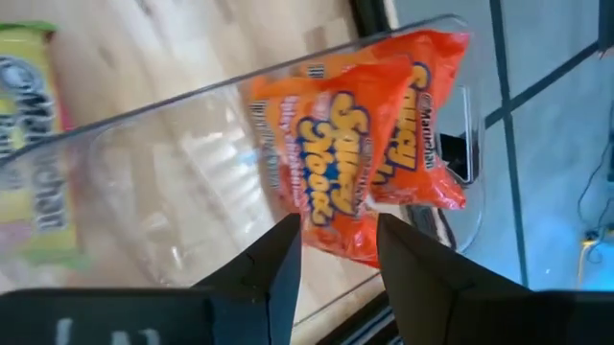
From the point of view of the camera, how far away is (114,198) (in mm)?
216

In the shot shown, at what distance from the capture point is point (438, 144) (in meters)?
0.20

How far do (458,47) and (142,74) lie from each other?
0.20 metres

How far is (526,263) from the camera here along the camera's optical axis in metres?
2.13

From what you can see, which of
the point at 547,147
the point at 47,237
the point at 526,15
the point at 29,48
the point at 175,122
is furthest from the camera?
the point at 547,147

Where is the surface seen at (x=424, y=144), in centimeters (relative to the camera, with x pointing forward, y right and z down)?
(20.0, 7.2, -2.0)

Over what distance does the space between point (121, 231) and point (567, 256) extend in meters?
3.12

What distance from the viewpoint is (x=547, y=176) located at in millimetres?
1958

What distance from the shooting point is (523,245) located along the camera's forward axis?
205.2 cm

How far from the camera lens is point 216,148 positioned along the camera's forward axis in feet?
0.78

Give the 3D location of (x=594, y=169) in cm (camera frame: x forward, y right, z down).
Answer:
(222.4, 205.0, -4.2)

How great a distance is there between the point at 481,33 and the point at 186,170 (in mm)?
1572

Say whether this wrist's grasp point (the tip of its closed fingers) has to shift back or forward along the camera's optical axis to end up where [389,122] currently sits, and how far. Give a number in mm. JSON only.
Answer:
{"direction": "forward", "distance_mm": 63}

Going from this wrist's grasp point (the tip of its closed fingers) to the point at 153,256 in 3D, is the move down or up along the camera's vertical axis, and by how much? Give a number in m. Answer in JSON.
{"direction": "down", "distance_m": 0.045}

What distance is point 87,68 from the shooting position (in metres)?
0.19

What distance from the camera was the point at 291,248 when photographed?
0.08 m

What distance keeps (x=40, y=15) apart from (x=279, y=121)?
0.15 metres

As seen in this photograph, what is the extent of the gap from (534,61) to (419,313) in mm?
2014

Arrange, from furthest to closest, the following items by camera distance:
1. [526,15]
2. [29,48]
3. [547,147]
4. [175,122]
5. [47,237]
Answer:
[547,147] > [526,15] > [175,122] > [47,237] > [29,48]

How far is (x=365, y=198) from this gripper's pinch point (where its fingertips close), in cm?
8.2

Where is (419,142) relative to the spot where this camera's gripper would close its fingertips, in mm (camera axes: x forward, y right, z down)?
(91, 59, -40)

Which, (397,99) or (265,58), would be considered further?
(265,58)

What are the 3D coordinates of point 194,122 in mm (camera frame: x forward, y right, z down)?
(226, -87, -39)

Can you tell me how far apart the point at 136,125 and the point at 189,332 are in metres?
0.21

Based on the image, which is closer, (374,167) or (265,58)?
(374,167)

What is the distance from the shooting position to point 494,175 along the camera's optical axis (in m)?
1.71

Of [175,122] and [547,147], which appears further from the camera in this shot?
[547,147]
